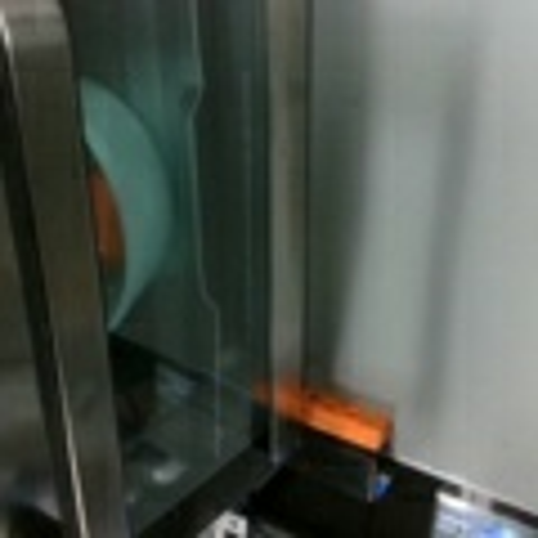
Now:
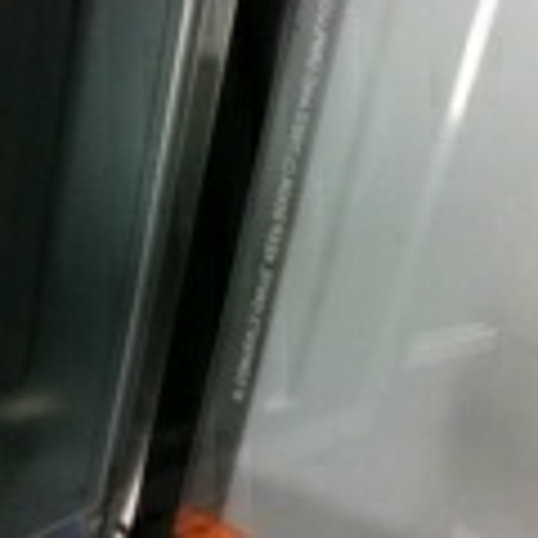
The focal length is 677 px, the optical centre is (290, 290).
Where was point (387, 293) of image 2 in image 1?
[442, 255]
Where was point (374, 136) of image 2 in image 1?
[416, 161]
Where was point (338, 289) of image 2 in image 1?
[410, 257]
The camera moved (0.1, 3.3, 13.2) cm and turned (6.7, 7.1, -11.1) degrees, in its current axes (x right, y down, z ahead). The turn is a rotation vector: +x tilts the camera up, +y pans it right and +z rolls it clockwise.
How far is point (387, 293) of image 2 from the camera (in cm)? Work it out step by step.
Match in image 1: (442, 255)
Lens distortion: small
Corrected for the turn = (442, 255) rotated by (-6.7, -7.1, 11.1) degrees = (353, 355)
Shift in y = 355 - 293 = 62 px
Pixels from centre = 355 - 290 = 65 px
Depth = (focal length × move down - pixels from centre × move ahead) / shift = (677 × 3.3 - 65 × 13.2) / 62 = (2234.1 - 858) / 62 = 1376.1 / 62 = 22.2 cm
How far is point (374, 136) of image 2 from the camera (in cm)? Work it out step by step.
Match in image 1: (416, 161)
Lens distortion: small
Corrected for the turn = (416, 161) rotated by (-6.7, -7.1, 11.1) degrees = (344, 260)
Shift in y = 260 - 136 = 124 px
Pixels from centre = 260 - 290 = -30 px
Depth = (focal length × move down - pixels from centre × move ahead) / shift = (677 × 3.3 - (-30) × 13.2) / 124 = (2234.1 - (-396)) / 124 = 2630.1 / 124 = 21.2 cm
